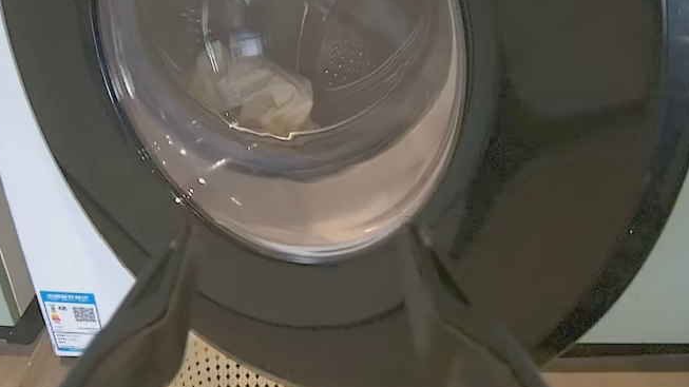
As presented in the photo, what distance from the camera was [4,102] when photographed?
461 millimetres

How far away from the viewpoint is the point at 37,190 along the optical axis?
1.698 feet

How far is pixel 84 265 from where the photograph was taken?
580 millimetres

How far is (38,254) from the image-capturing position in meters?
0.570

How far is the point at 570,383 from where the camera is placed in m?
0.755

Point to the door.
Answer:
(578, 58)
